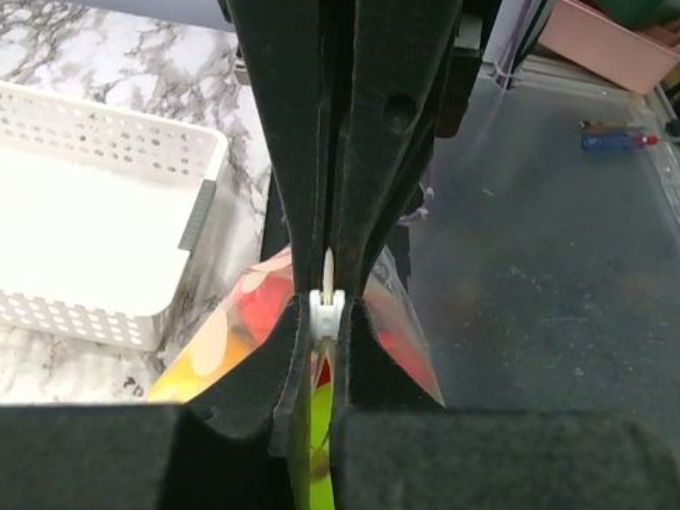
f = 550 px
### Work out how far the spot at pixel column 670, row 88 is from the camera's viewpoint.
about 211.3 centimeters

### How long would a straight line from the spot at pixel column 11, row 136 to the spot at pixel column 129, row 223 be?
about 15.6 centimeters

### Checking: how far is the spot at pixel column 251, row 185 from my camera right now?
about 61.0 centimeters

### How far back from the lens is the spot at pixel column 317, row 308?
about 14.1 centimeters

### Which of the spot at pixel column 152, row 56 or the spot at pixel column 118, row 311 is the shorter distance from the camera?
the spot at pixel column 118, row 311

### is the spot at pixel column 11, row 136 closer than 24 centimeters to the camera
no

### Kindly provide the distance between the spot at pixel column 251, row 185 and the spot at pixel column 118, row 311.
about 24.0 centimeters

